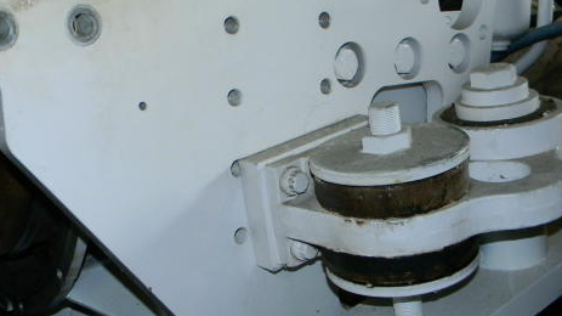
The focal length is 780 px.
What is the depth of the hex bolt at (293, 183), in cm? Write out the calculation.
Edges: (293, 166), (293, 197)
Real span ≈ 3.4 cm
Span in pixels = 197 - 166 = 31 px
Distance = focal length · real span / span in pixels = 780 · 3.4 / 31 = 85.5 cm
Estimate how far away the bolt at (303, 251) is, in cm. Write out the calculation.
Edges: (289, 253), (319, 253)
Real span ≈ 3.5 cm
Span in pixels = 319 - 289 = 30 px
Distance = focal length · real span / span in pixels = 780 · 3.5 / 30 = 91.0 cm
